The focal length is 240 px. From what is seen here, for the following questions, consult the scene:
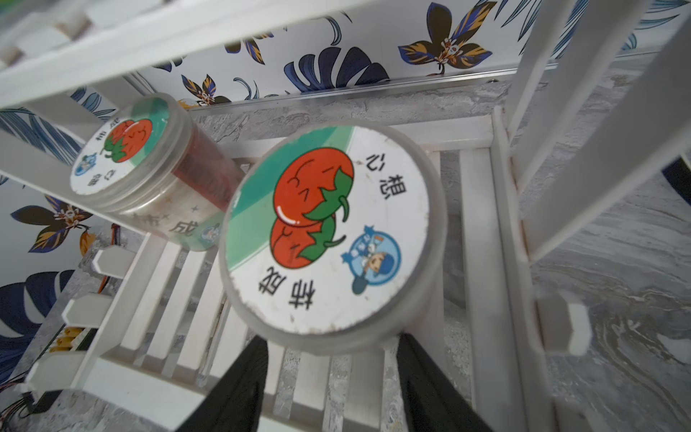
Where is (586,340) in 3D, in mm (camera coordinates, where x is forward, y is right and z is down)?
(88, 92, 44)

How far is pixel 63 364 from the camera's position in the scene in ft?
0.556

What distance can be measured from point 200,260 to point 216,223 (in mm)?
39

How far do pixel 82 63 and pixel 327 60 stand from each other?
17.34 inches

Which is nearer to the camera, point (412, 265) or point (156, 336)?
point (412, 265)

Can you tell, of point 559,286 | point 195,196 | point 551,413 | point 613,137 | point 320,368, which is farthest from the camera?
point 559,286

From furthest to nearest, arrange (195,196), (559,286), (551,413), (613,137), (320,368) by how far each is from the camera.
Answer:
(559,286)
(195,196)
(320,368)
(551,413)
(613,137)

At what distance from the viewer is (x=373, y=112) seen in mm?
409

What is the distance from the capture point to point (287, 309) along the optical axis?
8.5 centimetres

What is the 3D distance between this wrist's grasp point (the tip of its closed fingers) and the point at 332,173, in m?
0.066

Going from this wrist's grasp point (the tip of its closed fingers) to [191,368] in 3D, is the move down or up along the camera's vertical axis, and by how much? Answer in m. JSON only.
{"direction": "down", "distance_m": 0.047}

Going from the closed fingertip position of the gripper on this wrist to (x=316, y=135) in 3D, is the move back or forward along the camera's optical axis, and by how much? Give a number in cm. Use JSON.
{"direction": "forward", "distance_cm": 2.2}

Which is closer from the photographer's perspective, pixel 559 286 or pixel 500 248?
pixel 500 248

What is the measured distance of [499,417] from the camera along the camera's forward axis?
109 mm

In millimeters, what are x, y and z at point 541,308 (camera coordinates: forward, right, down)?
(108, 93, 40)

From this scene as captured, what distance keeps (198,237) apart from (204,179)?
47 mm

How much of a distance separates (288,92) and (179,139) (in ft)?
1.357

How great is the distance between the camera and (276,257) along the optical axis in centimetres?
9.6

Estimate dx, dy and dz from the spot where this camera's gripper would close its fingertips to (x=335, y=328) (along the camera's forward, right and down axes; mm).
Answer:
(-17, 0, -16)

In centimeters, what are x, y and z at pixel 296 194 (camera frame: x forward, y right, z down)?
(10.6, -1.7, -0.7)

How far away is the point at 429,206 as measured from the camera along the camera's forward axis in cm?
8.6

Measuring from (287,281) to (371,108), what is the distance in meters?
0.384

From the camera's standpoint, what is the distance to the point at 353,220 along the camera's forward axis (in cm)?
9.3

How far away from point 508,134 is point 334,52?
362 mm

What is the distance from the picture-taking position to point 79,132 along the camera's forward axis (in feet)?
0.563

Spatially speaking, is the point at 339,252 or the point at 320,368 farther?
the point at 320,368

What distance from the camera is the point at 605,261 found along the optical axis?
0.232 m
